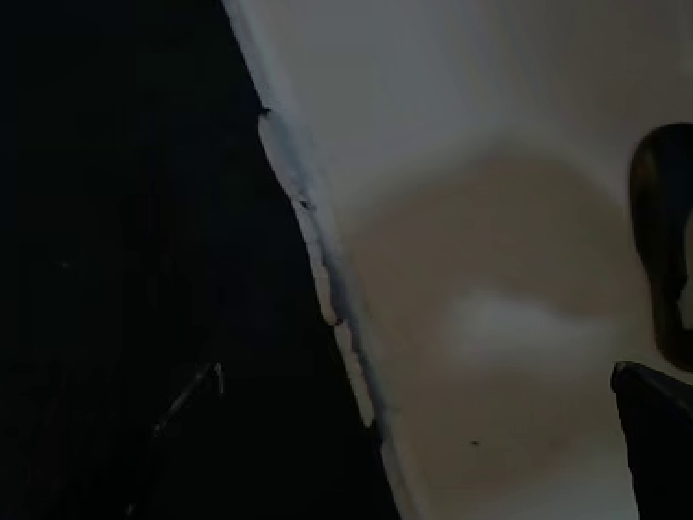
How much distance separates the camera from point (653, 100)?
Approx. 56.1 cm.
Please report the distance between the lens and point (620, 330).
Approx. 59.9 cm.
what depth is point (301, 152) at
Approx. 61.4 cm.
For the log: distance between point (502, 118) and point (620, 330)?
Approx. 19.6 cm.
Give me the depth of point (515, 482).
Approx. 63.7 cm.
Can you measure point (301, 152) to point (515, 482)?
Approx. 33.6 cm.
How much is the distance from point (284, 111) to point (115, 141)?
Approx. 14.6 cm.
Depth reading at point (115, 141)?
Approx. 63.7 cm.
